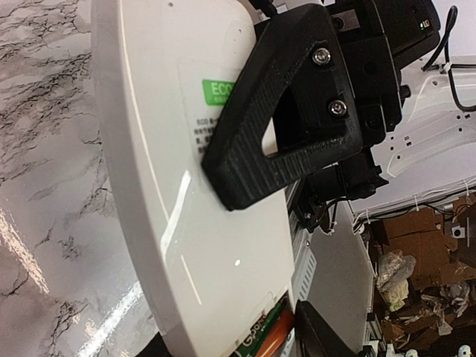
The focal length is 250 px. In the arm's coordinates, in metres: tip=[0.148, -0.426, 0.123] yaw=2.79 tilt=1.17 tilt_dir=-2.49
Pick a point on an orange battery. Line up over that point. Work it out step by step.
Orange battery: pixel (274, 332)
Going straight down, the gripper lands at: (245, 314)
Gap right in the picture ≈ -0.005 m, ignoring height (the point only appears right of the landing spot because of the viewpoint)
Gap up in the picture ≈ -0.006 m
Picture right, in the arm's axes = (cos(yaw), sin(yaw)) = (cos(2.79), sin(2.79)) = (-0.939, 0.344)
Picture up, in the arm's axes = (-sin(yaw), cos(yaw)) = (-0.344, -0.939)
Move = gap right × picture right + gap up × picture up = -0.005 × (-0.939, 0.344) + (-0.006) × (-0.344, -0.939) = (0.007, 0.004) m
New position = tip + move = (0.148, -0.426) + (0.007, 0.004) = (0.155, -0.422) m
Distance to move = √(0.007² + 0.004²) = 0.008 m
Lined up before moving (within 0.02 m)? 0.008 < 0.02, so yes
